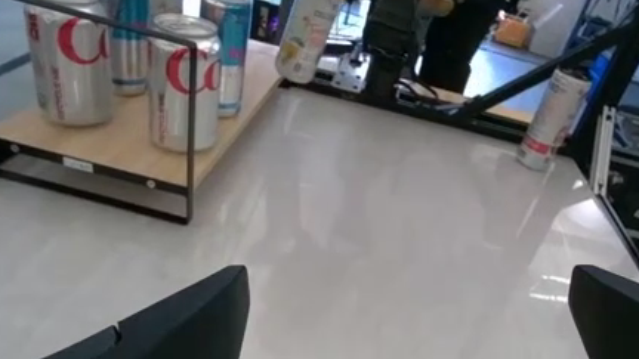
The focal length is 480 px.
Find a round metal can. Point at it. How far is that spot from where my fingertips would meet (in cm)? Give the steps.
Where the fingertips would meet: pixel (411, 287), depth ≈ 11.0 cm
Round metal can: pixel (170, 56), depth ≈ 42.2 cm
Ahead = object depth - fingertip depth = 42.2 - 11.0 = 31.2 cm
Right of the fingertips ≈ -18.4 cm
Down from the fingertips ≈ -15.0 cm
Total distance = √(ahead² + right² + down²) = √(31.2² + (-18.4)² + (-15.0)²) = 39.2 cm
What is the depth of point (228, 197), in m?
0.529
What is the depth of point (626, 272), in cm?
62.4
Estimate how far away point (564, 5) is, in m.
4.601
